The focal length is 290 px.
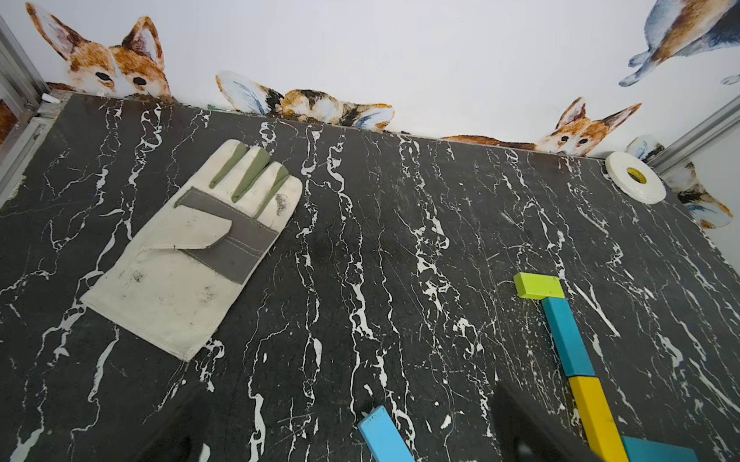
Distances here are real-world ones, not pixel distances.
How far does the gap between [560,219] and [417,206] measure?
260mm

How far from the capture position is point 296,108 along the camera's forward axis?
488mm

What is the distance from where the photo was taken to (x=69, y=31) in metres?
0.36

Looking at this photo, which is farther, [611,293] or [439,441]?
[611,293]

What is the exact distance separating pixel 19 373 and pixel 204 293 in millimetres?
150

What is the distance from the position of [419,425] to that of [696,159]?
2.613 feet

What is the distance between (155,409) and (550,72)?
0.67 metres

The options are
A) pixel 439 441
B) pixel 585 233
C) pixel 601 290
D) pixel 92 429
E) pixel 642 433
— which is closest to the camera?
pixel 92 429

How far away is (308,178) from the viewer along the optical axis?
0.42 meters

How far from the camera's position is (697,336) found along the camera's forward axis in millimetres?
463

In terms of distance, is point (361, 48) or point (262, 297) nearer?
point (262, 297)

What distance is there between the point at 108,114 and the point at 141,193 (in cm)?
14.5

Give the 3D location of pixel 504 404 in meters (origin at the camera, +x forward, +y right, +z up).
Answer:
(0.092, 0.040, -0.049)

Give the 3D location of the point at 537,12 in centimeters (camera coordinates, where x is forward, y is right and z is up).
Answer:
(42.6, 23.2, 28.6)

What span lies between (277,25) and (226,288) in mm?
331

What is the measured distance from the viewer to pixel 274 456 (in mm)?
252

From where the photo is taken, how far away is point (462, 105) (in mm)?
528

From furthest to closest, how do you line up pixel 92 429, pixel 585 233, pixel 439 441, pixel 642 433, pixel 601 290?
pixel 585 233 > pixel 601 290 > pixel 642 433 > pixel 439 441 > pixel 92 429

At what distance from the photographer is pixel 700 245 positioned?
57.9 centimetres

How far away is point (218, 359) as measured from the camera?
0.28 meters

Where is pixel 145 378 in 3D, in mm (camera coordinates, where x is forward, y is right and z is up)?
(253, -204, -125)

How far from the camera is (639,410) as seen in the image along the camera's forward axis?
14.83 inches

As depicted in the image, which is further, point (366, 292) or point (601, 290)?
point (601, 290)
